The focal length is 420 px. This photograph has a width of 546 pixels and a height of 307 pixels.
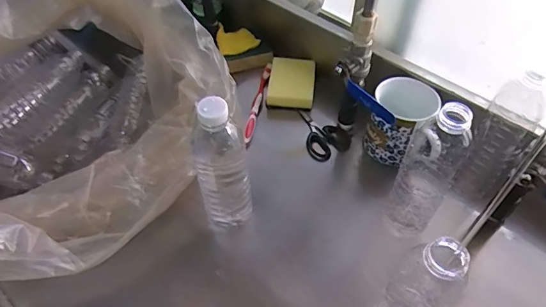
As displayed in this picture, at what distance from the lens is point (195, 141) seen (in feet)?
1.480

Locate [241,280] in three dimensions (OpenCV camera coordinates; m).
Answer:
(-0.041, 0.164, 0.546)

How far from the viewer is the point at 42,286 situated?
1.773ft

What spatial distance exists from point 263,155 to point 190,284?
22.6 centimetres

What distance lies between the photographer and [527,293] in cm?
58.8

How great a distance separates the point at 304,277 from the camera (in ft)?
1.780

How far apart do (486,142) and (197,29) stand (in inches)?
16.92

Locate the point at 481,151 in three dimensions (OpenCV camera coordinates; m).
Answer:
(0.279, -0.003, 0.568)

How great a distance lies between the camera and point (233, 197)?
0.516 meters

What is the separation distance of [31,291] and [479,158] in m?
0.612

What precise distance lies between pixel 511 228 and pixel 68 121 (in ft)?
2.510

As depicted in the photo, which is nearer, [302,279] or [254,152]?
[302,279]

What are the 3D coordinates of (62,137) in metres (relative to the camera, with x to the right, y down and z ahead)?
(-0.393, -0.030, 0.791)

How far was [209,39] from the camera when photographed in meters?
0.650

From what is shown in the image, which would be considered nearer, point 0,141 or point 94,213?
point 94,213

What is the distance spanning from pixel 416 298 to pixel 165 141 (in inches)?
15.42

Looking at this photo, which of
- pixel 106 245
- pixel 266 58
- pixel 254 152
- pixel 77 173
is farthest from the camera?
pixel 266 58

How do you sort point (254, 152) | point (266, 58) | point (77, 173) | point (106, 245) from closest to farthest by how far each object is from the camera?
point (106, 245)
point (77, 173)
point (254, 152)
point (266, 58)

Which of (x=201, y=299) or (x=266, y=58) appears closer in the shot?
(x=201, y=299)

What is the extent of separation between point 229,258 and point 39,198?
266 millimetres

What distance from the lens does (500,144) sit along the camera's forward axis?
21.40 inches

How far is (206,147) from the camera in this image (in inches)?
18.14

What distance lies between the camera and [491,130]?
21.05 inches
